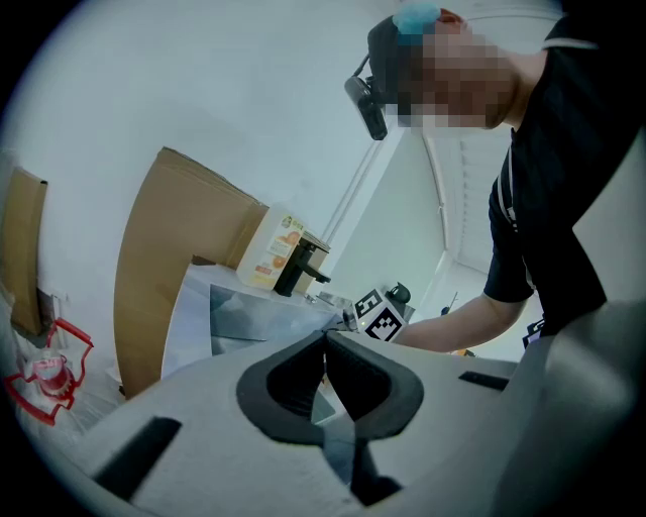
how far apart the surface at (345, 200) and the surface at (437, 238)
A. 283.4 centimeters
B. 1156.3 centimeters
C. 572.5 centimeters
D. 140.3 centimeters
A
how far apart the surface at (194, 195) and the surface at (311, 190)
A. 51.3 centimeters
B. 36.1 centimeters
B
how far apart the surface at (346, 220) and the surface at (302, 170)
A. 83.6 centimeters
B. 26.8 centimeters
C. 147.7 centimeters
D. 47.3 centimeters
B
Please report the distance between the lens and the surface at (311, 190).
A. 50.9 centimeters
B. 82.4 centimeters
C. 133.5 centimeters
A
What distance is the surface at (346, 220) from the camera at?
A. 15.4 centimeters
B. 62.0 centimeters
C. 124.5 centimeters
D. 30.9 centimeters
B
